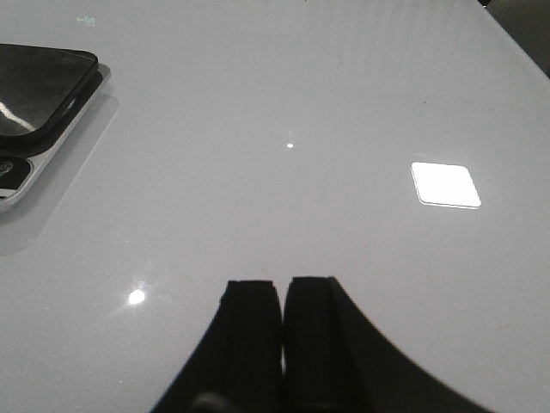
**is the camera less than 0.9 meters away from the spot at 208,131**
yes

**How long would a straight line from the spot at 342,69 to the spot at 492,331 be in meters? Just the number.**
0.338

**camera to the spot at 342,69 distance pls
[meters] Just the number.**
0.496

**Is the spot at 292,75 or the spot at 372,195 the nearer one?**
spot at 372,195

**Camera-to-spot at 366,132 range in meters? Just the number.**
0.402

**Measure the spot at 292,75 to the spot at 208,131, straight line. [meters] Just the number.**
0.146

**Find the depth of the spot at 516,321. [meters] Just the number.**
0.257

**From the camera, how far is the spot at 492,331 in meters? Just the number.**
0.251

